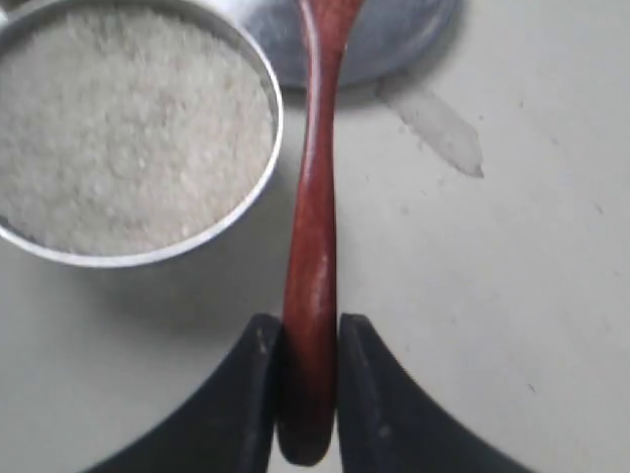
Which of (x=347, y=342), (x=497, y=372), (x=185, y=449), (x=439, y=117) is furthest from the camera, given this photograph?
(x=439, y=117)

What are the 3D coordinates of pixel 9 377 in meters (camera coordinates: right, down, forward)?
(-0.145, 0.067, 0.241)

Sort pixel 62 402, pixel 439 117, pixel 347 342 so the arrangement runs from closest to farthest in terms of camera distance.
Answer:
pixel 347 342
pixel 62 402
pixel 439 117

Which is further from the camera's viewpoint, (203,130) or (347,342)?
(203,130)

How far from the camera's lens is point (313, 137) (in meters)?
0.123

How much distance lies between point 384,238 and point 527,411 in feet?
0.388

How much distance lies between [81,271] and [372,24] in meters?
0.224

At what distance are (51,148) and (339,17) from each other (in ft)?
0.459

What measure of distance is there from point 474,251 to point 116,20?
0.221m

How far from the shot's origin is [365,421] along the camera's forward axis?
0.076 m

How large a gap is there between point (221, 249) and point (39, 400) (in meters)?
0.110

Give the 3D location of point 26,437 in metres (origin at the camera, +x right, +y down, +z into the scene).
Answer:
(-0.134, 0.093, 0.236)

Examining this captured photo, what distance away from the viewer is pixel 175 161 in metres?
0.221

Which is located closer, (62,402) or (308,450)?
(308,450)

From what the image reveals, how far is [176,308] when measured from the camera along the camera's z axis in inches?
10.15

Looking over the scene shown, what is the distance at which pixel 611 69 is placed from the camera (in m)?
0.329

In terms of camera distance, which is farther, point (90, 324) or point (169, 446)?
point (90, 324)

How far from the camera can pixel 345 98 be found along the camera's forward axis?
0.985 ft

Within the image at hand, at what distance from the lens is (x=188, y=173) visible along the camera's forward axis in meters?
0.219

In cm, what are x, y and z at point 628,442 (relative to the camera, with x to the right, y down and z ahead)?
(16.9, 11.1, 27.4)

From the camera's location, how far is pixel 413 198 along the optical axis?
28.9cm

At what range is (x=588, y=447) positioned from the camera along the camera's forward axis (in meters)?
0.271

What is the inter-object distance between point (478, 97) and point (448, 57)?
3.3 cm
